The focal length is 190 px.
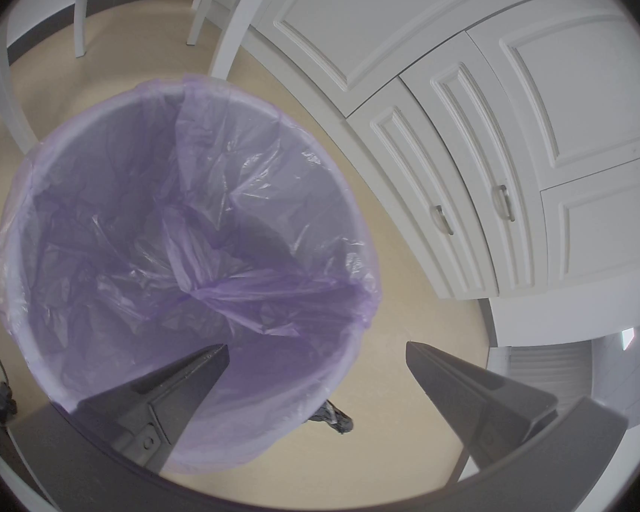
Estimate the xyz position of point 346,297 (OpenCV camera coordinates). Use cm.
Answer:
(2.1, 3.2, 14.6)

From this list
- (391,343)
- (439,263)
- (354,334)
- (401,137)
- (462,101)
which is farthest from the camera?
(439,263)

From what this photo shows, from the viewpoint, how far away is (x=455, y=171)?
40.6cm

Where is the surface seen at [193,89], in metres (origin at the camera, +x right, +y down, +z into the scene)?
(-0.080, -0.106, 0.084)

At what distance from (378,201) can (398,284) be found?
27.6 centimetres

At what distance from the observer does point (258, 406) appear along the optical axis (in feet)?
0.305

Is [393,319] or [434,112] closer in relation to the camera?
[434,112]

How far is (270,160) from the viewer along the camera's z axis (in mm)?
139

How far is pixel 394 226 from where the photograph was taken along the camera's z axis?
0.644 meters

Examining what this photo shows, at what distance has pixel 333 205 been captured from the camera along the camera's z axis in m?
0.156

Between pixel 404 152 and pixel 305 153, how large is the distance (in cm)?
43.3

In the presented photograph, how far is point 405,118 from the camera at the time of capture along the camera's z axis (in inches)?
15.12

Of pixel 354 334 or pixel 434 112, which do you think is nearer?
pixel 354 334

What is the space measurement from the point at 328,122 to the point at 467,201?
1.480 ft

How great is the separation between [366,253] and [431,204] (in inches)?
19.00

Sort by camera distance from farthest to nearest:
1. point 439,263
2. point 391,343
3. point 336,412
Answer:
point 439,263, point 391,343, point 336,412

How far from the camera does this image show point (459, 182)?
419mm

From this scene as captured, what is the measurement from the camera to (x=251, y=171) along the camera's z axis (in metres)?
0.143

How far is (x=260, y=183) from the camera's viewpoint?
0.495 feet

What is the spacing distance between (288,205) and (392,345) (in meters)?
0.549

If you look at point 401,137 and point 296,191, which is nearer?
point 296,191

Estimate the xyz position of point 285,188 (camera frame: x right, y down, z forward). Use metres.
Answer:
(-0.028, -0.056, 0.153)

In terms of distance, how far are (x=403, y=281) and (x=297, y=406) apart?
1.987 ft
